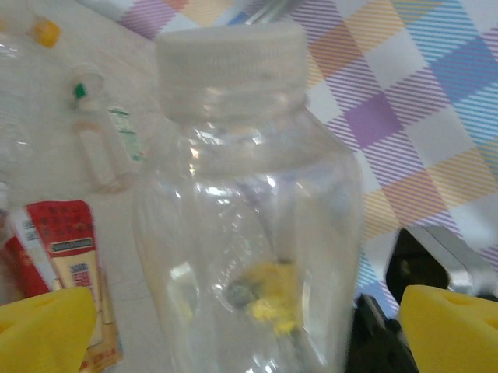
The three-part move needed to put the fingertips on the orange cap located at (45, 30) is 23.2 centimetres to the left, 8.2 centimetres up and 33.0 centimetres forward.
